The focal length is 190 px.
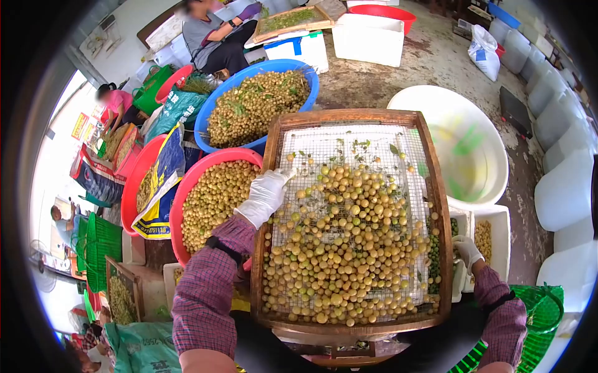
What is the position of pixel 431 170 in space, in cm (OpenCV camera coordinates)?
(27.9, -6.4, 39.7)

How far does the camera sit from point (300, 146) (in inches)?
19.46

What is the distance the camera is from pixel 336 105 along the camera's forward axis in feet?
2.940

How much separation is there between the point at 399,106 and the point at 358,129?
0.980ft

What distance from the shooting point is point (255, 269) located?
0.380m

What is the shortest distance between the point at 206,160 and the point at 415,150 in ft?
2.285

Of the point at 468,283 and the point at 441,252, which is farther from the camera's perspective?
the point at 468,283

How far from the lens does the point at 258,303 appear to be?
14.22 inches

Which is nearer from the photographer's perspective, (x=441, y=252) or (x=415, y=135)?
(x=441, y=252)

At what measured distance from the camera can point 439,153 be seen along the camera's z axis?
2.182 ft

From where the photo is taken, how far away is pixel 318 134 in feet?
1.641

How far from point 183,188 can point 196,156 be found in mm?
312

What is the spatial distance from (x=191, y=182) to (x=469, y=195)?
109.0 centimetres

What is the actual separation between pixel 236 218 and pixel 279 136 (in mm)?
292

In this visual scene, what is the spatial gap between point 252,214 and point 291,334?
43.6 centimetres

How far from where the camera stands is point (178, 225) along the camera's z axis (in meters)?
0.570

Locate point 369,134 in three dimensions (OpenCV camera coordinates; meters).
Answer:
(0.143, -0.168, 0.481)

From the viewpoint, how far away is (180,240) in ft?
1.834

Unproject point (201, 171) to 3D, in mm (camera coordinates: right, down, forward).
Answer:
(-434, -97, 628)

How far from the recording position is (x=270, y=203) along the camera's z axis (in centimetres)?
35.5
